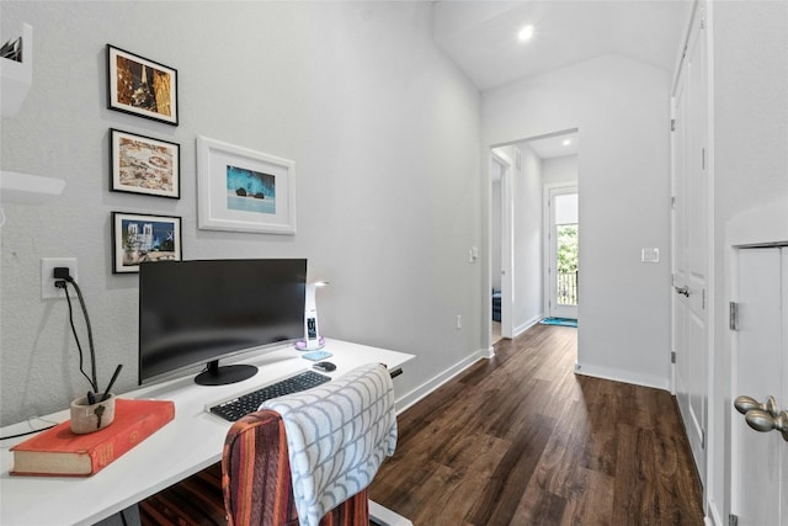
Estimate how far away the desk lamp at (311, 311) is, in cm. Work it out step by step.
Edges: (314, 282), (310, 350)
Real size ≈ 34.6 cm
Apparent size = sqrt((314 - 310)^2 + (350 - 282)^2) = 68 px
Focal length ≈ 330 px
Distance from the camera = focal length * real size / apparent size = 330 * 34.6 / 68 = 167.9 cm
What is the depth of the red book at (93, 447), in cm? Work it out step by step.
Edges: (12, 474), (174, 405)
Real size ≈ 39.7 cm
Apparent size = sqrt((174 - 12)^2 + (474 - 405)^2) = 176 px
Distance from the camera = focal length * real size / apparent size = 330 * 39.7 / 176 = 74.4 cm
